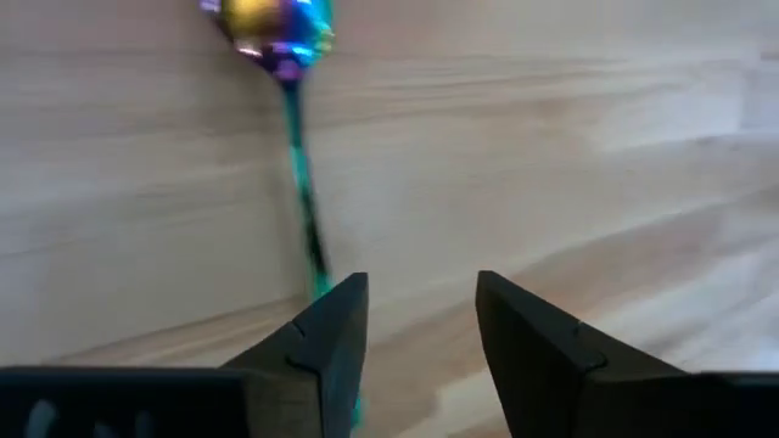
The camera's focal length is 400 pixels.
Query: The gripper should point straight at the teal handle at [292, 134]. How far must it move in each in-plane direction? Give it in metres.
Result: 0.041 m to the left and 0.039 m up, then it's aligned.
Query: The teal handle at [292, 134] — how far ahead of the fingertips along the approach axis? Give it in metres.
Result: Roughly 0.026 m.
